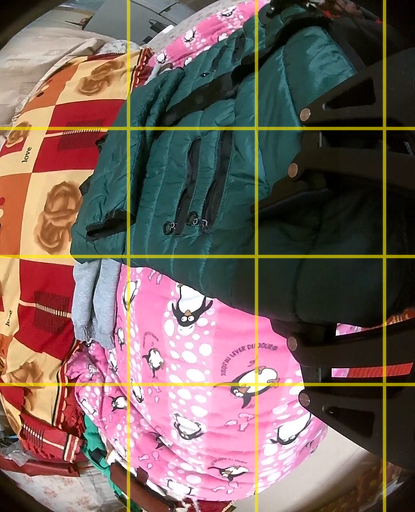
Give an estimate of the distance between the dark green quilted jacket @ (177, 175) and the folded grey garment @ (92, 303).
0.372 m or so.
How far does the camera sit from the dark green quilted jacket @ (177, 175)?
Depth: 0.196 m.
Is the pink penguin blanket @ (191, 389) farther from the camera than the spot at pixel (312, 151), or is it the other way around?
My answer is the pink penguin blanket @ (191, 389).
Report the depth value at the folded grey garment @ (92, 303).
Looks like 0.399 m.
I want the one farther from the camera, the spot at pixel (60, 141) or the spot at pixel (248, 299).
The spot at pixel (60, 141) is the farther one.
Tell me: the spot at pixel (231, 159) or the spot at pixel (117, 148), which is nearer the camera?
The spot at pixel (231, 159) is closer.
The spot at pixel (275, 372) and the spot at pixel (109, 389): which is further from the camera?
The spot at pixel (109, 389) is the more distant one.
